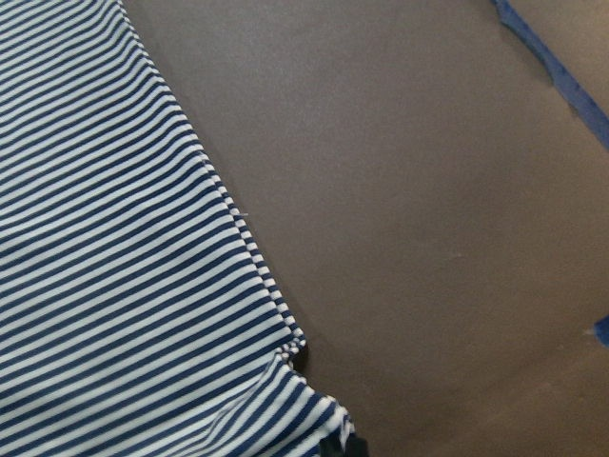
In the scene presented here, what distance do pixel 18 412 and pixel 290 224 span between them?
14.6 cm

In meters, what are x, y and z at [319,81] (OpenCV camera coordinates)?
(0.007, -0.074, 0.222)

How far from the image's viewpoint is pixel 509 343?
18.3 centimetres

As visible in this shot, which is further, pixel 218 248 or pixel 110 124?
pixel 110 124

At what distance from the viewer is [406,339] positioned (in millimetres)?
187

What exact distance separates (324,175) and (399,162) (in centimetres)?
3.5

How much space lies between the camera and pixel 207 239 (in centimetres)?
20.1

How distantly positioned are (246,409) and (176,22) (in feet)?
0.66

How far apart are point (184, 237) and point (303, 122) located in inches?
3.15

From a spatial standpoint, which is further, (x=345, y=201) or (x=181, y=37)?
(x=181, y=37)

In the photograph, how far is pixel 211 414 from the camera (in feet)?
0.60

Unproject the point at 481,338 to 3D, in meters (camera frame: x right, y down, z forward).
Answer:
(0.073, 0.047, 0.185)

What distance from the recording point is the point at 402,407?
18.1 cm

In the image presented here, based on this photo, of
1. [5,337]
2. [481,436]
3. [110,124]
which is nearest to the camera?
[481,436]

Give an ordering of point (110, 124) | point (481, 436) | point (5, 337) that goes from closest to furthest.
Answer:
point (481, 436)
point (5, 337)
point (110, 124)

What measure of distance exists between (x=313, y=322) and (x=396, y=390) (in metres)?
0.04

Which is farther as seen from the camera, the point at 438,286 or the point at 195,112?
the point at 195,112

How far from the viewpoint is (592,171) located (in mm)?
197

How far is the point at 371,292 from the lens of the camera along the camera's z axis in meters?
0.19

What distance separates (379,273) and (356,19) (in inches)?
5.23

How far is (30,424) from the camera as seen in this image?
19.1 centimetres

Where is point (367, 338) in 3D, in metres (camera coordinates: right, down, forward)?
(0.027, 0.048, 0.189)

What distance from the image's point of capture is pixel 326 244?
0.20 meters
